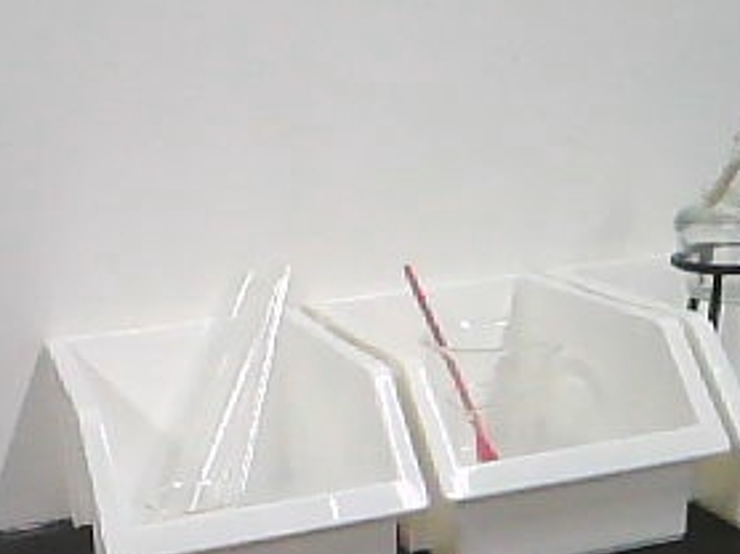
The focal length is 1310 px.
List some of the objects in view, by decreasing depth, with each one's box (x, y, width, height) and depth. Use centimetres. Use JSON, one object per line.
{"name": "glass beaker", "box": [423, 320, 173, 143], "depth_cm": 84.2}
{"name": "clear glass tube", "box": [144, 269, 146, 248], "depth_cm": 76.7}

